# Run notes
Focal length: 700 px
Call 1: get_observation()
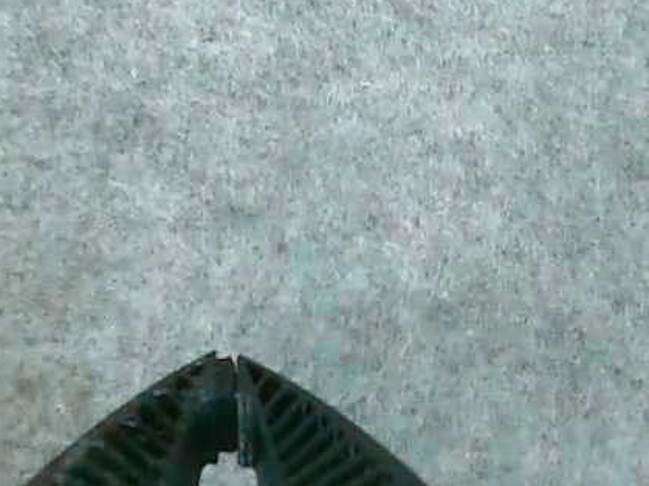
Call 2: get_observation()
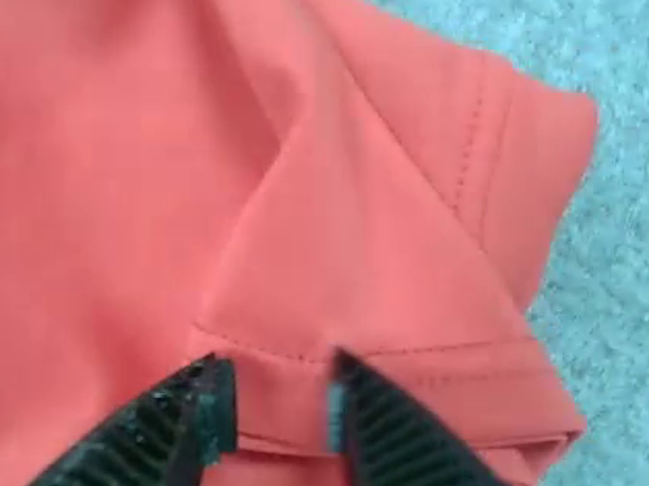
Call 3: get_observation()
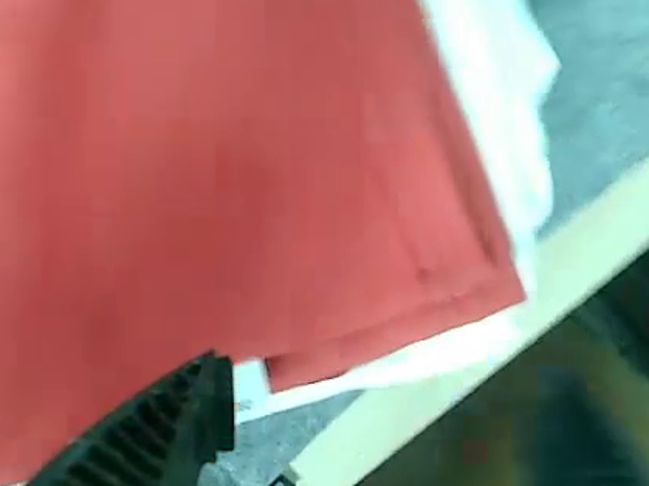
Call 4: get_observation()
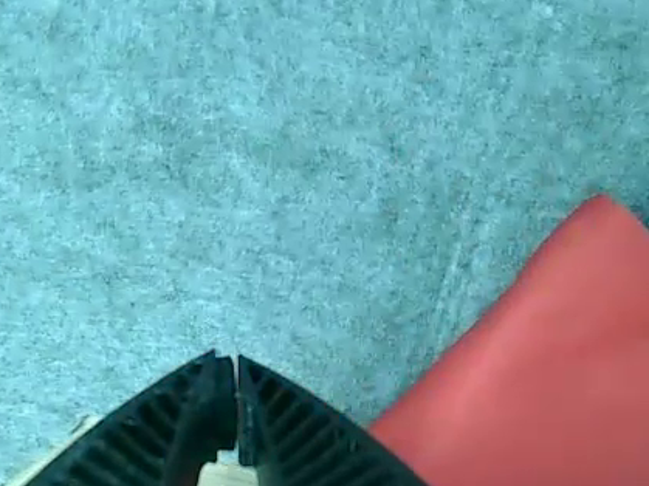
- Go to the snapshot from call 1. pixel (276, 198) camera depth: 172 mm
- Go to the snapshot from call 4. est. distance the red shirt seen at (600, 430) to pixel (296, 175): 128 mm
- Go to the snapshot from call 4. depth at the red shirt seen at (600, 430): 230 mm
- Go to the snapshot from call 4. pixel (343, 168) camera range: 230 mm
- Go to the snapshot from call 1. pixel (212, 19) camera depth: 177 mm
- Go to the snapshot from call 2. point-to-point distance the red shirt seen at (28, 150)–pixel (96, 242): 24 mm
